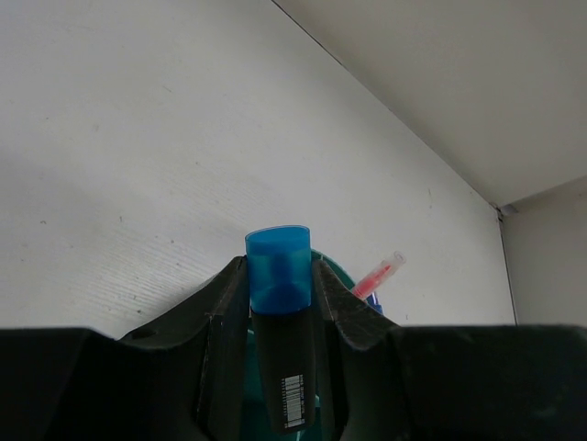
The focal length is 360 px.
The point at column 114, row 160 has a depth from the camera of 29 centimeters.
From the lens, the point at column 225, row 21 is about 45 centimeters away.
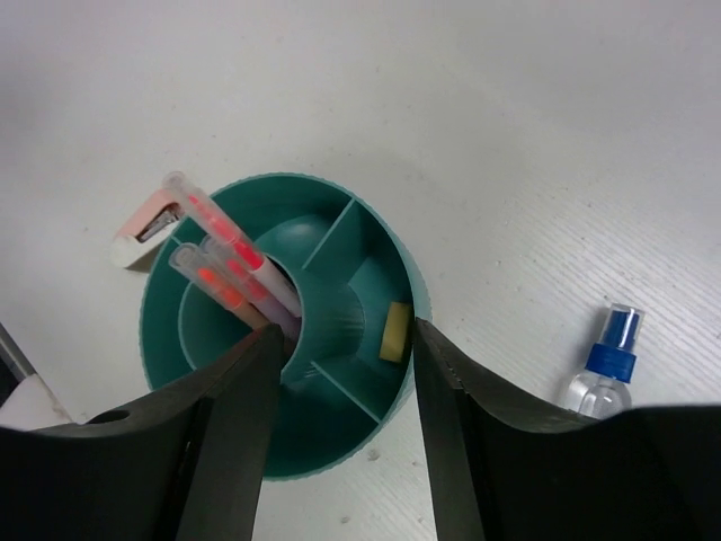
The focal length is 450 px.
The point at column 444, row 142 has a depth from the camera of 30 centimeters.
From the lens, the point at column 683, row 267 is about 25 centimeters away.
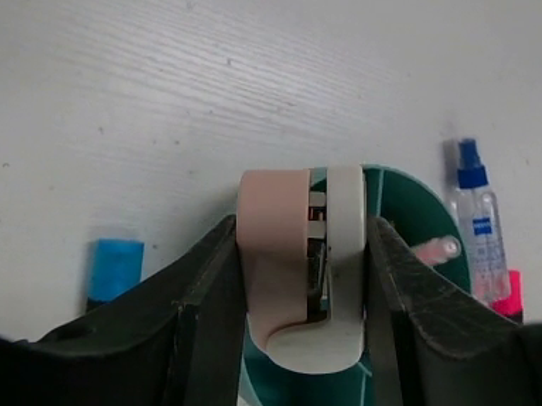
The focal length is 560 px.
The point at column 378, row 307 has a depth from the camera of 11 centimeters.
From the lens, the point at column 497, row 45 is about 45 centimeters away.
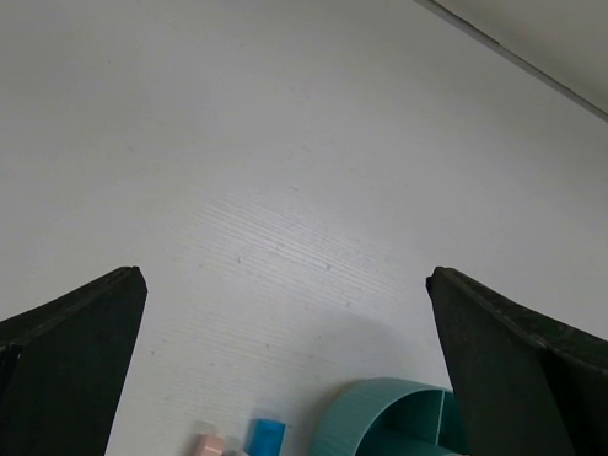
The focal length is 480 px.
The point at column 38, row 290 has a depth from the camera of 37 centimeters.
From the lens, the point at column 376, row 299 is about 48 centimeters away.
